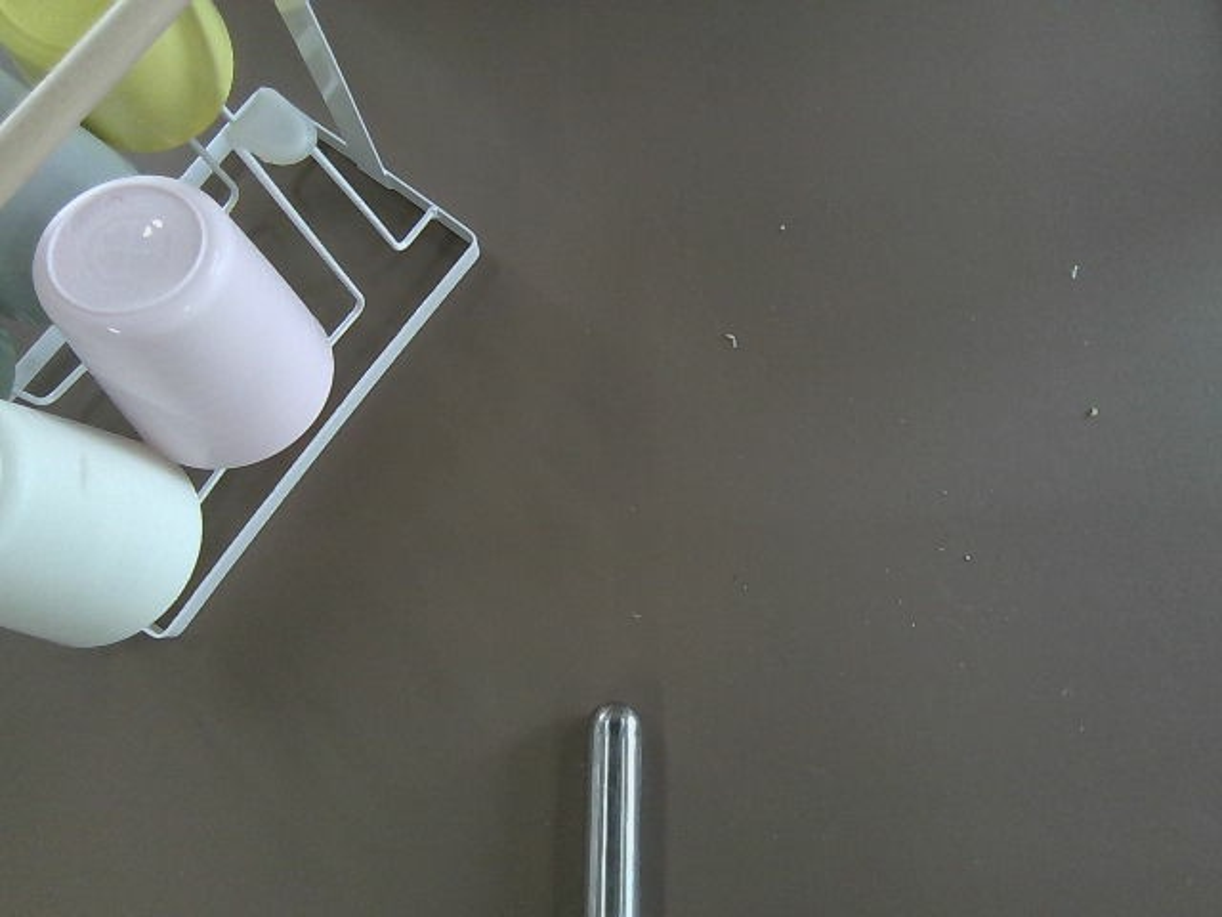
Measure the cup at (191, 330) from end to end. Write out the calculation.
Physical span ≈ 9.9 cm
Edge pixels: (83, 195), (283, 446)
Span in pixels = sqrt((283 - 83)^2 + (446 - 195)^2) = 321 px
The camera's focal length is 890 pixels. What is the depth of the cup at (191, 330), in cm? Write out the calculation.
Depth = focal length * physical span / span in pixels = 890 * 9.9 / 321 = 27.4 cm
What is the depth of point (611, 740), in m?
0.378
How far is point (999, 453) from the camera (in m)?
0.424
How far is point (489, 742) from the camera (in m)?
0.393
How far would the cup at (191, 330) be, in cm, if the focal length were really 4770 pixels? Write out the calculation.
Depth = focal length * physical span / span in pixels = 4770 * 9.9 / 321 = 147.1 cm
